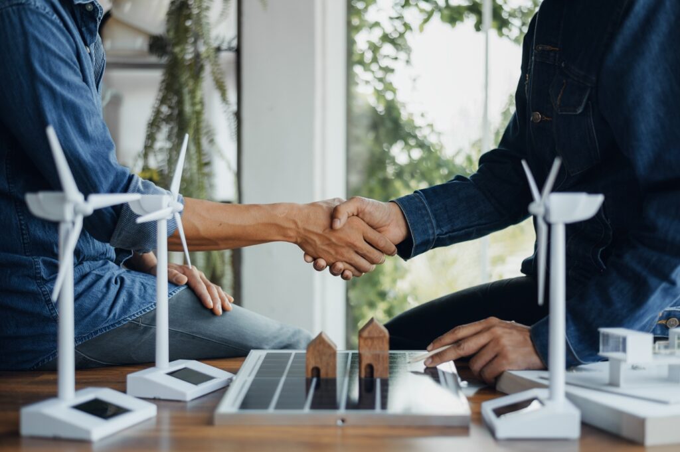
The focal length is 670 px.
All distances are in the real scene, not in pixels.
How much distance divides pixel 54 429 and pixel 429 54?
2.89 m

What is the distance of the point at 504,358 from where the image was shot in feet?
4.09

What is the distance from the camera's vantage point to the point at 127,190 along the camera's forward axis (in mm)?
1404

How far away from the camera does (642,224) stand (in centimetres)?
125

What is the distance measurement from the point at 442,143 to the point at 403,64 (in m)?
0.46

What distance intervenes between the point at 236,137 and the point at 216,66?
35 cm

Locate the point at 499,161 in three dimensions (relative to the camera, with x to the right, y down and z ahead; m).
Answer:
(0.45, -0.18, 1.92)

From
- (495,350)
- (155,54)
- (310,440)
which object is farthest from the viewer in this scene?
(155,54)

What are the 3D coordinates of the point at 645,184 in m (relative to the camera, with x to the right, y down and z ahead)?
(0.58, -0.08, 1.27)

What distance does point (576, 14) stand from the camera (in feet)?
4.80

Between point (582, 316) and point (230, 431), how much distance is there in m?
0.66

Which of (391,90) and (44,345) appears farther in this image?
(391,90)

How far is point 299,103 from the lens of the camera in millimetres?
3018

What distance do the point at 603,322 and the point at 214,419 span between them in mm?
703

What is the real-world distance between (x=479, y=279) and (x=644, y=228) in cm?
224

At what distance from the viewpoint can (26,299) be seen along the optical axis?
4.61 feet

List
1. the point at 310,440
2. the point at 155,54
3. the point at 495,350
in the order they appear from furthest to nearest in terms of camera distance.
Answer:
the point at 155,54, the point at 495,350, the point at 310,440

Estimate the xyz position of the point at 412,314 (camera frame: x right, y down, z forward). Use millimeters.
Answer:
(218, 267, 2035)

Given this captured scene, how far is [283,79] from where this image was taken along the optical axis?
3020 millimetres

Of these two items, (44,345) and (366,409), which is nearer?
(366,409)

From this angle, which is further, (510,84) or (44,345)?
(510,84)

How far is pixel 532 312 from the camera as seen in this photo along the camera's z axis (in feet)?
5.98

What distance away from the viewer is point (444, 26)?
11.3 ft
